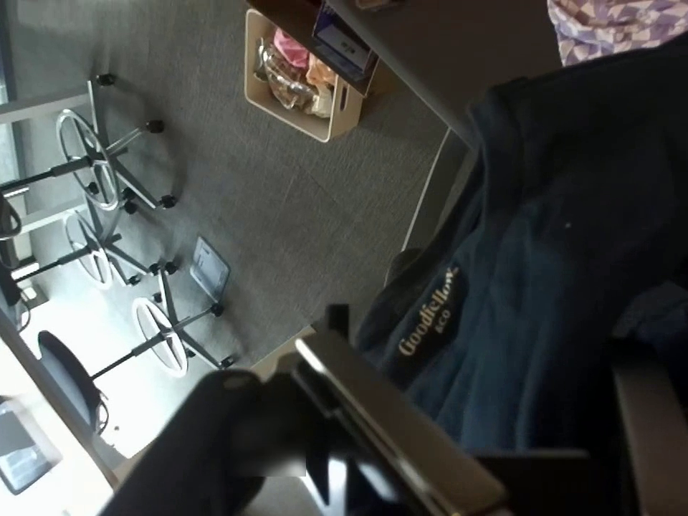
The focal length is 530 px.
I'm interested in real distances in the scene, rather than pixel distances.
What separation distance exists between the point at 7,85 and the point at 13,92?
0.204 ft

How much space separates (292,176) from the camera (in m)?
2.090

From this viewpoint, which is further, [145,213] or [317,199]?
[145,213]

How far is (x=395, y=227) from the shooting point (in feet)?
6.035

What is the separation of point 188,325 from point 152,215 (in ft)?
2.411

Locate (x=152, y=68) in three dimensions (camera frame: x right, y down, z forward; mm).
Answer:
(-872, -864, 2410)

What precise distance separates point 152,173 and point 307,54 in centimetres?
157.6

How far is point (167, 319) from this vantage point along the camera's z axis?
3.092 metres

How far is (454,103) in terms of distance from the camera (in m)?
0.614

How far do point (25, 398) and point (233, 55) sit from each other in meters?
1.679

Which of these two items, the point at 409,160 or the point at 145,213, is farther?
the point at 145,213

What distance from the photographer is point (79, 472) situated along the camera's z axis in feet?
6.850

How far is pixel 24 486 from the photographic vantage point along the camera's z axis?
8.581 ft

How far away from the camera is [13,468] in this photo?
2.639 meters

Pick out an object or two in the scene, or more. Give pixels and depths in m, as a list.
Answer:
- bin (255, 64): 1.746 m

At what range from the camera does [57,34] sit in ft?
9.448

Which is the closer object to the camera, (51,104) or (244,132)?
(244,132)

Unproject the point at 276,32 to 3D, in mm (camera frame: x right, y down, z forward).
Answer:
(-203, -684, 1602)
